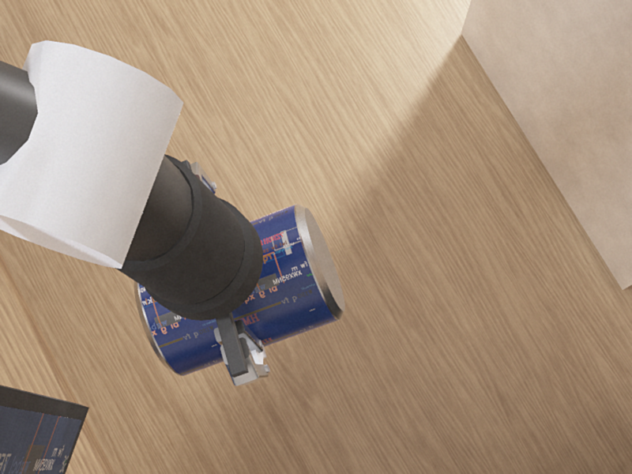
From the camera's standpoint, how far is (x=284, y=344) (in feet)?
5.493

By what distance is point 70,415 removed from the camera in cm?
70.2

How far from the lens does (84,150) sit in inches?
17.58

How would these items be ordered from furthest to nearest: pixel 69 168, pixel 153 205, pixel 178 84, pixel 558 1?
1. pixel 178 84
2. pixel 558 1
3. pixel 153 205
4. pixel 69 168

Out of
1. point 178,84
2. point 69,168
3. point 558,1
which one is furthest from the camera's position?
point 178,84

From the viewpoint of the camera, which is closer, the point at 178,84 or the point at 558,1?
the point at 558,1

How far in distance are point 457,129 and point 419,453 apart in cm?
48.9

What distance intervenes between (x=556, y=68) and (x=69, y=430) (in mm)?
946

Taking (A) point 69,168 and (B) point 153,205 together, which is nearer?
(A) point 69,168

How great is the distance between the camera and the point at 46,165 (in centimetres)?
44.4

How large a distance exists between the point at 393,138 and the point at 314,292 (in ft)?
3.614

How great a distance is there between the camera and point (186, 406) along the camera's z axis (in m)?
1.658

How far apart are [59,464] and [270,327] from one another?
0.167m

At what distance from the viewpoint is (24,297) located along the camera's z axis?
1691mm

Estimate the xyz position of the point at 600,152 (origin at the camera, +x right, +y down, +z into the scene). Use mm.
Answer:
(367, -109, 1478)

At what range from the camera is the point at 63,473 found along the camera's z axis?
0.733 m

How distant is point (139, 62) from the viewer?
1.760 metres

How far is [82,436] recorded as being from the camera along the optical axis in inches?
33.13

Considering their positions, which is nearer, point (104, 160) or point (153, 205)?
point (104, 160)

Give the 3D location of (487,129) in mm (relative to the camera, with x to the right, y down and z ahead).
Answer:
(261, -162, 1735)

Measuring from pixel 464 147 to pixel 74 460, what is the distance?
1023mm

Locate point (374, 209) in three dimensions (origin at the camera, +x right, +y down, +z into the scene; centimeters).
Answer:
(8.7, -4.1, 171.2)

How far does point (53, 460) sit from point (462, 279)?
106.9 cm
